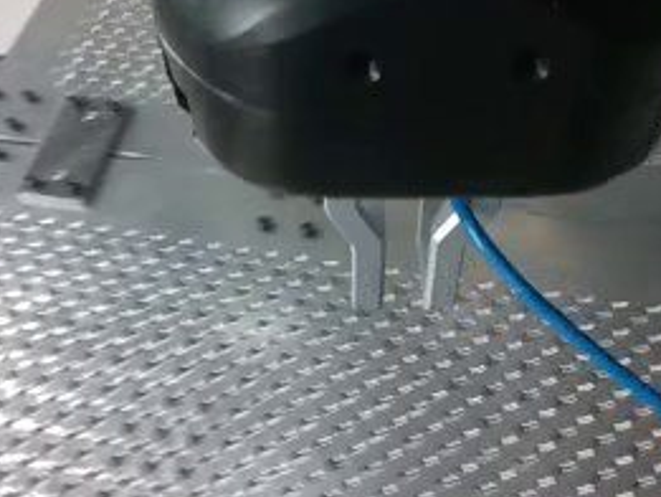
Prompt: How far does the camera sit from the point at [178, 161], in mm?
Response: About 560 mm.

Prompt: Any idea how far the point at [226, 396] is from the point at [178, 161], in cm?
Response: About 19.2 cm apart.

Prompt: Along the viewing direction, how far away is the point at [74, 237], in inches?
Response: Looks like 20.7 in.

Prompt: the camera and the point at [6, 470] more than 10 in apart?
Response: yes

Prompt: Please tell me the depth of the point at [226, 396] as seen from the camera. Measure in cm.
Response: That's 45.1 cm.

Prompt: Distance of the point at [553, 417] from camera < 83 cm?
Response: yes

